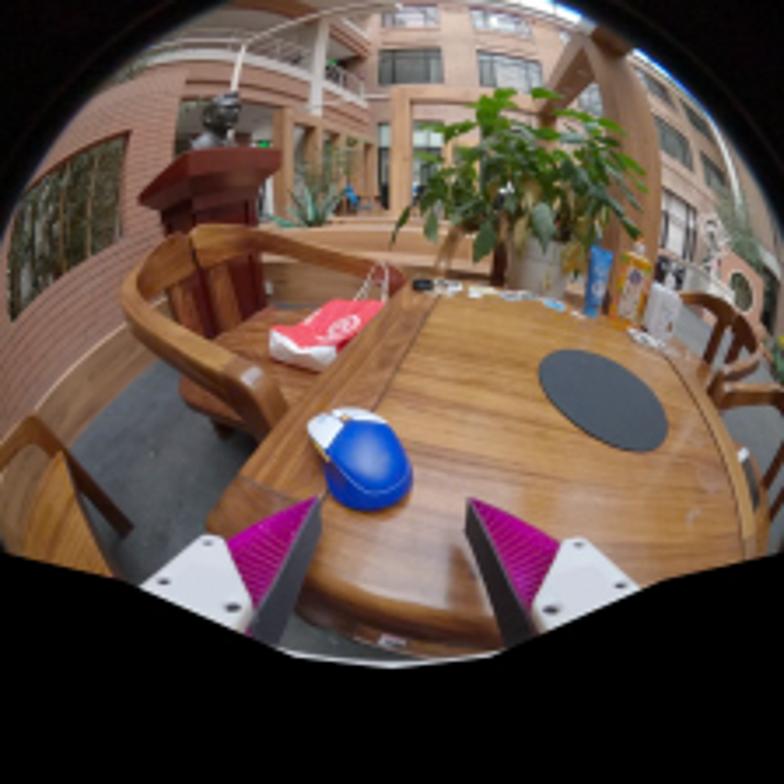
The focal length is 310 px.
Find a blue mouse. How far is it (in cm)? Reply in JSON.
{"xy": [365, 460], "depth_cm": 21.7}
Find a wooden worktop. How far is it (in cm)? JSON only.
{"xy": [491, 439], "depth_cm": 27.8}
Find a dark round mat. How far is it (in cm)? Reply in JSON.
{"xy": [603, 400], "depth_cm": 32.1}
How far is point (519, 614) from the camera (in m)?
0.068
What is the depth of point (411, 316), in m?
0.493
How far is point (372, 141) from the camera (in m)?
5.991
